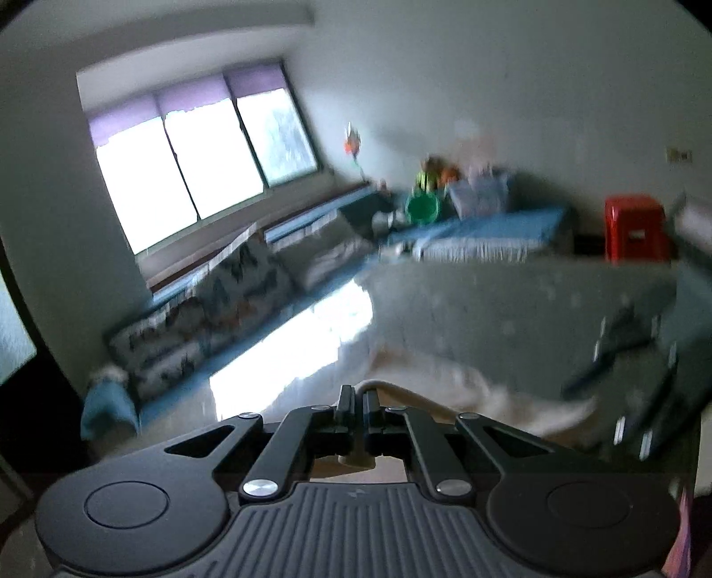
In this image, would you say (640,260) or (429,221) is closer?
(640,260)

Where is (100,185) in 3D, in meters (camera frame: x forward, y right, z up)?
(1.367, -1.467, 0.727)

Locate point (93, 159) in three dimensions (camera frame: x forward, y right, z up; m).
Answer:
(1.299, -1.525, 0.882)

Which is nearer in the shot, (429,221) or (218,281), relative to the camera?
(218,281)

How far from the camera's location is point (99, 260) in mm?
1437

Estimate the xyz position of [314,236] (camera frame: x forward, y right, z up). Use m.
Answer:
(2.026, -0.267, 0.473)

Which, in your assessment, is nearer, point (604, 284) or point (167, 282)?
point (604, 284)

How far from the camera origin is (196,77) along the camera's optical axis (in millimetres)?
2107

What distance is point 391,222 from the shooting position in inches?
86.86

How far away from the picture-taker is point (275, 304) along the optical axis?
5.926 ft

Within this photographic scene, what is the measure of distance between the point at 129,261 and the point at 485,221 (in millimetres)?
2083

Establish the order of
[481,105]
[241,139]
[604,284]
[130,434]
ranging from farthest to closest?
[241,139], [481,105], [130,434], [604,284]

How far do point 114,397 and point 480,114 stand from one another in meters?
2.44

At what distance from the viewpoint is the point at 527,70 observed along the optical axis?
1.31 meters

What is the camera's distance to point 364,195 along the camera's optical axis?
2.40m

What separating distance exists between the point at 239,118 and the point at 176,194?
896 mm

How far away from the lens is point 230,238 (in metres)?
2.28

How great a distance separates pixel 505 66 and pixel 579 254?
47.92 inches

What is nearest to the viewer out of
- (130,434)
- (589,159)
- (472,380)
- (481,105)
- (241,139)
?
(472,380)

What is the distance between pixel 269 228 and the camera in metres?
2.29

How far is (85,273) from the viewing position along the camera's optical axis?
1386 millimetres

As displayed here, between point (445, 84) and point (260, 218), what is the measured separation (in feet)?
5.83

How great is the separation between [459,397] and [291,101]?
3316 millimetres
